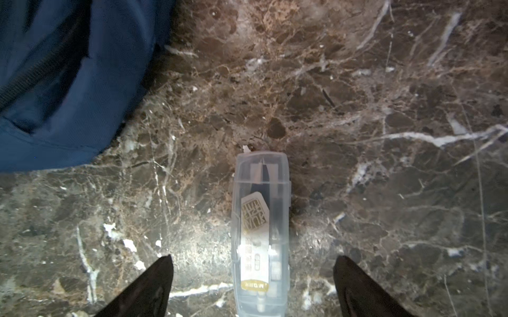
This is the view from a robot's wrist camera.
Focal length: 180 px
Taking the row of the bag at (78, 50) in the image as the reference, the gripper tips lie below it.
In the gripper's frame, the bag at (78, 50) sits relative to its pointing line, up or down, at 9.7 cm up.
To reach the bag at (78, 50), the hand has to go left.
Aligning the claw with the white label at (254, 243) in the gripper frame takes 0.4 cm right and 2.7 cm down.
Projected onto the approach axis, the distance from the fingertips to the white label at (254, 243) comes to 3.6 cm.
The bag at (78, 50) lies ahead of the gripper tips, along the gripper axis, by 7.0 cm.
